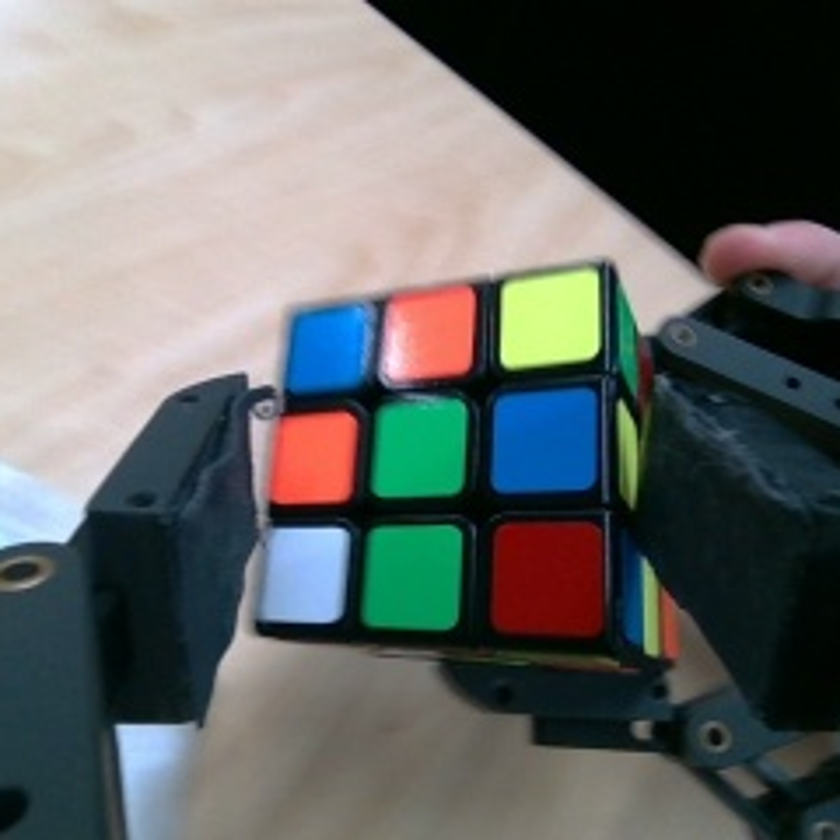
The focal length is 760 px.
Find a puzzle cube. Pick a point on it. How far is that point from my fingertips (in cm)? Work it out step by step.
Where the fingertips would meet: pixel (437, 433), depth ~ 11.2 cm
Puzzle cube: pixel (453, 463), depth ~ 11.5 cm
Ahead = object depth - fingertip depth = 11.5 - 11.2 = 0.3 cm
Right of the fingertips ~ 0.3 cm
Down from the fingertips ~ 0.5 cm
Straight-line distance = sqrt(ahead**2 + right**2 + down**2) = sqrt(0.3**2 + 0.3**2 + 0.5**2) = 0.7 cm
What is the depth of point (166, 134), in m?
0.314
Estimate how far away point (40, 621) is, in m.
0.064
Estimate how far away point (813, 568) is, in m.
0.066
